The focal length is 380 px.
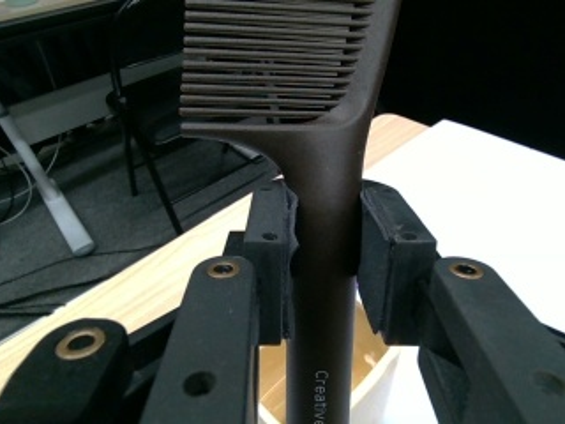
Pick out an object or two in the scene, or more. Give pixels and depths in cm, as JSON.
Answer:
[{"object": "dark brown comb", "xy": [323, 212], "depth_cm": 9.8}]

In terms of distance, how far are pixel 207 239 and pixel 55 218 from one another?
1.213 m

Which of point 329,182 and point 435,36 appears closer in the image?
point 329,182

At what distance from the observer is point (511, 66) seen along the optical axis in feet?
3.308

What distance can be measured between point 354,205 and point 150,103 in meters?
1.160

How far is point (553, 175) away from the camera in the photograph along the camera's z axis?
441mm

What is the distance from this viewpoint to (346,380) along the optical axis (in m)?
0.114

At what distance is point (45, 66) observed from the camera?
154.5cm

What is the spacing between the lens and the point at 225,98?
97mm

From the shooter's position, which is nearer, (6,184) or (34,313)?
(34,313)

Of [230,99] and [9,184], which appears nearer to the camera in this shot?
[230,99]

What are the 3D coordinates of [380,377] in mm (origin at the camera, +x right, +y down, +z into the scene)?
(46, 78, 179)

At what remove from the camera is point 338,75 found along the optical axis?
0.095 metres

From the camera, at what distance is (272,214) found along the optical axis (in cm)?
8.8

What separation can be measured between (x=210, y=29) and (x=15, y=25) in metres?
0.871

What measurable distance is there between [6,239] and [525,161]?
1604 mm

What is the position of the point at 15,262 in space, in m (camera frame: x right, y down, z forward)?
(-0.900, 0.169, 1.316)

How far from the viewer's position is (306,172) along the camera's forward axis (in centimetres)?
9.7
